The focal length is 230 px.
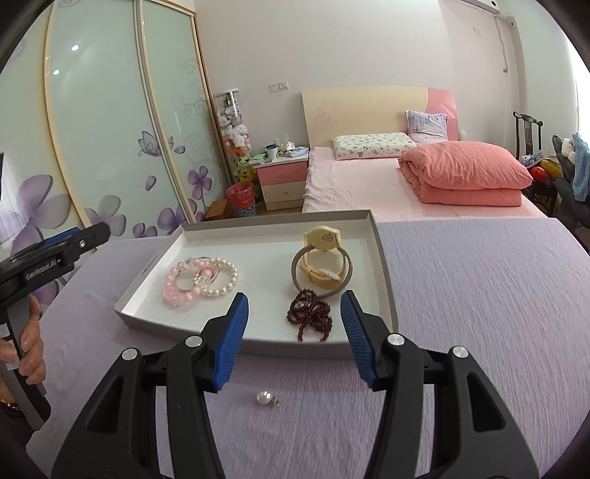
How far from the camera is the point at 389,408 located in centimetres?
4.5

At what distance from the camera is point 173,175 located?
1422 mm

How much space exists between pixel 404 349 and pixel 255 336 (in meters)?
0.17

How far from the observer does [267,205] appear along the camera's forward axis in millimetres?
2075

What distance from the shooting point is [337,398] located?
0.485 ft

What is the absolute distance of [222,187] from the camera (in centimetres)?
214.4

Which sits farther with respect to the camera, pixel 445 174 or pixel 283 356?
pixel 445 174

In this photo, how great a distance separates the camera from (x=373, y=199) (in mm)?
1048

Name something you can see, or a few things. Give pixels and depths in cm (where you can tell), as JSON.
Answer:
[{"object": "yellow watch", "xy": [323, 258], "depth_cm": 29.4}, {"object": "pearl bracelet", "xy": [221, 278]}, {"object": "pink bead bracelet", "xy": [177, 286]}, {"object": "pearl earring", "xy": [266, 398], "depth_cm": 15.0}, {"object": "lavender-covered table", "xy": [479, 295], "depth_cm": 18.9}, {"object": "white tray", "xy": [379, 259], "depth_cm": 24.9}]

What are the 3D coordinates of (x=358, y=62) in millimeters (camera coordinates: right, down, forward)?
(571, -1586, 1523)

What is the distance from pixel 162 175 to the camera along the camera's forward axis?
1.32 m

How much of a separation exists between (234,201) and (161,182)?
0.71m

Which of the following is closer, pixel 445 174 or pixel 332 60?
pixel 445 174

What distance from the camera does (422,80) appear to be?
4.887ft

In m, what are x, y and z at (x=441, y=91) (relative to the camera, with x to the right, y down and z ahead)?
(1.382, -1.396, 1.462)

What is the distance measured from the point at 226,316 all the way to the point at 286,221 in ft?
0.86

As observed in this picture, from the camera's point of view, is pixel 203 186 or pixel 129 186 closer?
pixel 129 186

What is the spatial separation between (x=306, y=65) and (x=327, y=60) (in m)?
0.19
